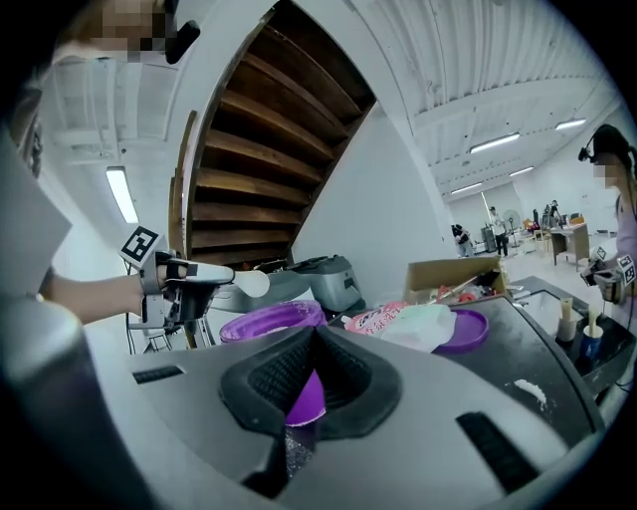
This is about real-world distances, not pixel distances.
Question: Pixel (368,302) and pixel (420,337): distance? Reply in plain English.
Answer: About 1.31 m, straight-line.

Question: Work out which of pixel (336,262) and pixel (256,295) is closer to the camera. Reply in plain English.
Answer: Pixel (256,295), by the look of it.

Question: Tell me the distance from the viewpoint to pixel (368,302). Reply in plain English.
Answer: Around 1.44 m.

